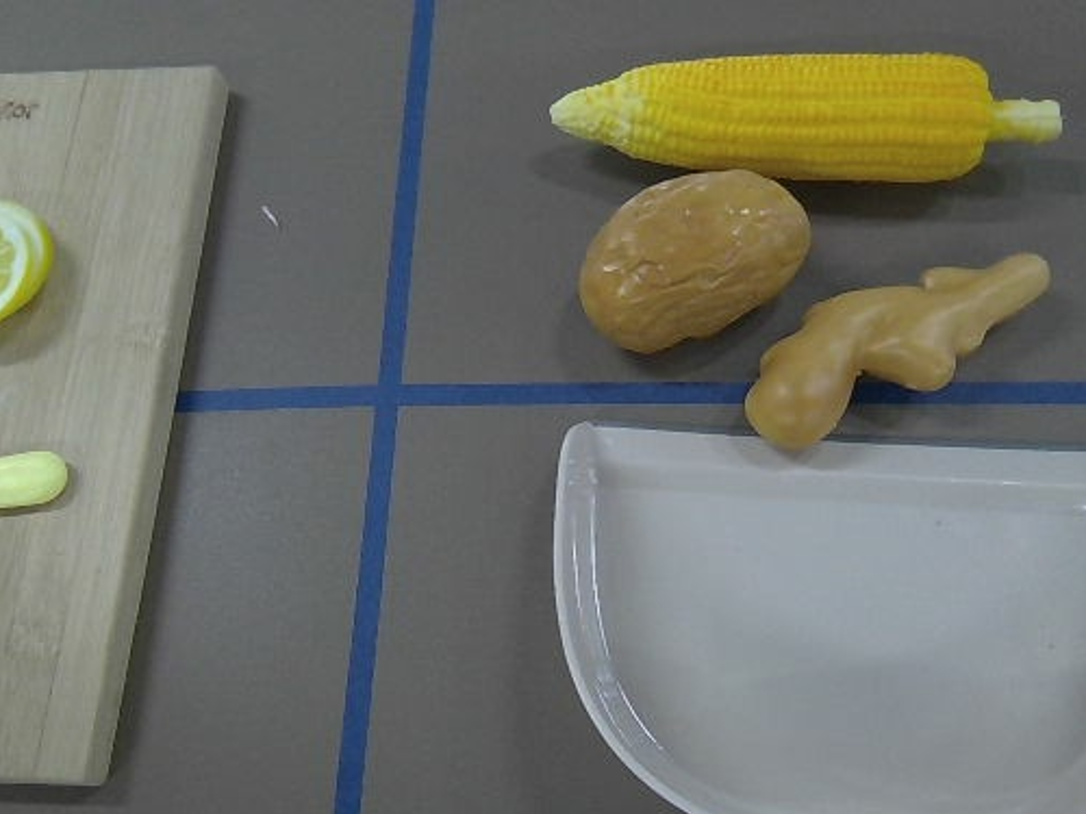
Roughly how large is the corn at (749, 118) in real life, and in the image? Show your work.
True size ≈ 20.9 cm
Opposite edges: (552, 118), (1058, 118)
Size in pixels = 1058 - 552 = 506 px
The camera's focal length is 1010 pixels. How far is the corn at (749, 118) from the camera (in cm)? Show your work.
Distance = focal length · true size / size in pixels = 1010 · 20.9 / 506 = 41.7 cm
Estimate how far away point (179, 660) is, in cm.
40.3
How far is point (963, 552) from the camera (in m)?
0.39
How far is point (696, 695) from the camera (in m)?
0.38
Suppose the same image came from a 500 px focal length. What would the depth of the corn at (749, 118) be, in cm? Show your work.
Distance = focal length · true size / size in pixels = 500 · 20.9 / 506 = 20.7 cm
